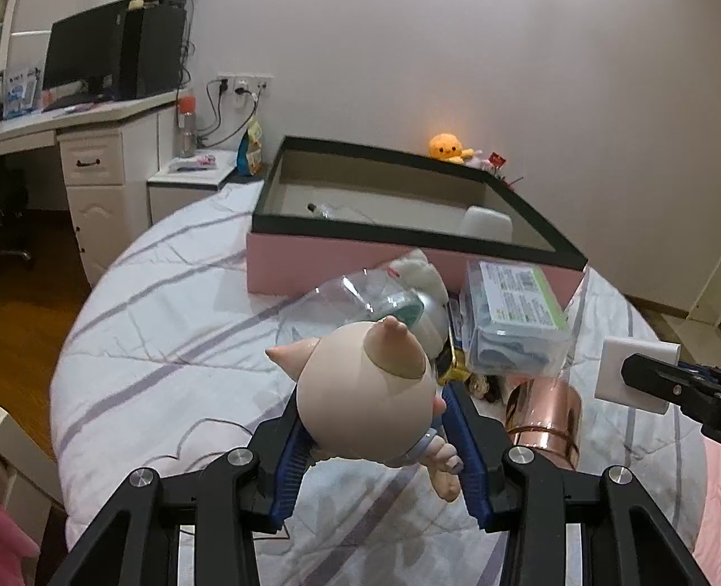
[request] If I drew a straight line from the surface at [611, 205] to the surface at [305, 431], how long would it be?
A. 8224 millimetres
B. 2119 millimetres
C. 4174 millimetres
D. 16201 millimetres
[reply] B. 2119 millimetres
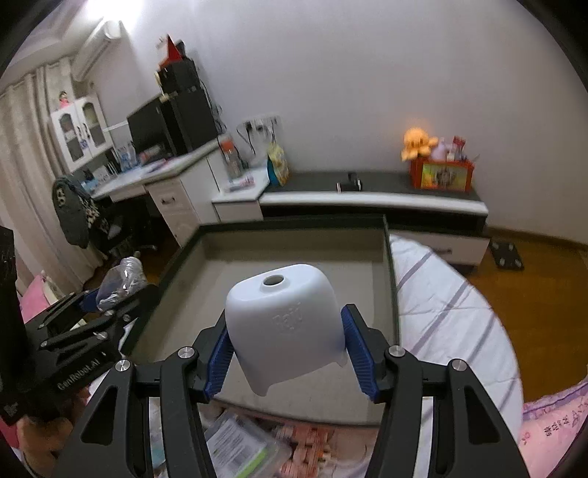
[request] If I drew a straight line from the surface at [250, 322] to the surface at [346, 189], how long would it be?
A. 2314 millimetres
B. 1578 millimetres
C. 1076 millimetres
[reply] C. 1076 millimetres
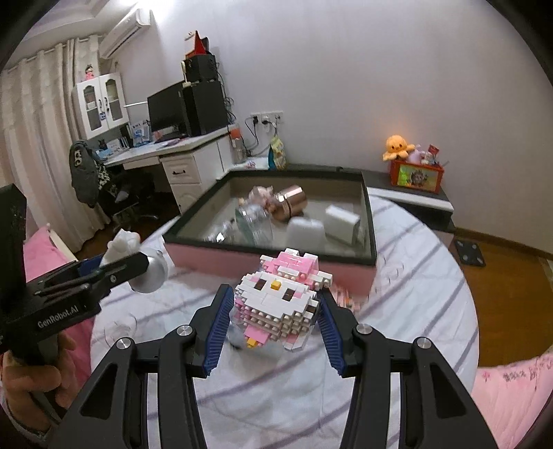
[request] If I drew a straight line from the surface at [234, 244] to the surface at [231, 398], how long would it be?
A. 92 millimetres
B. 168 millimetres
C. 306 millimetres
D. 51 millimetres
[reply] B. 168 millimetres
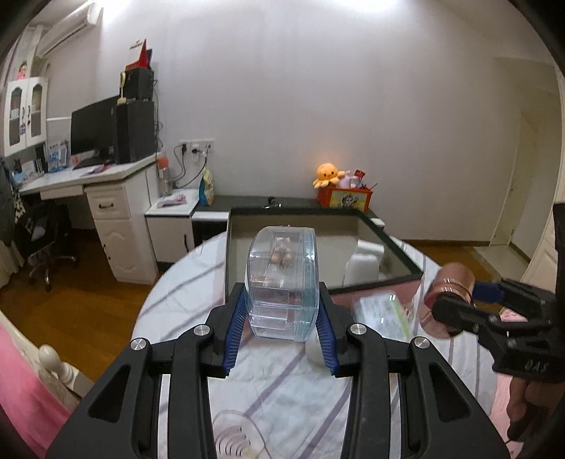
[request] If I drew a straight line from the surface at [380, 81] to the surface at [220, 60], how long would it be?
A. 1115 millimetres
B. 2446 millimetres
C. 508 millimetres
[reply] A. 1115 millimetres
